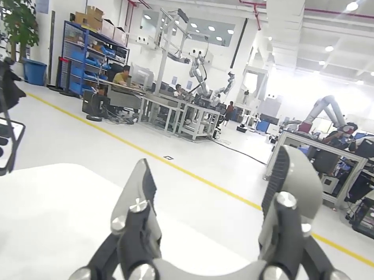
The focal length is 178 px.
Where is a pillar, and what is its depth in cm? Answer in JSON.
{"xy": [284, 8], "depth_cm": 399.0}
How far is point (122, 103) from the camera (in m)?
3.752
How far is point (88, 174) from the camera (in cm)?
54.4
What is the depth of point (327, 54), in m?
5.412
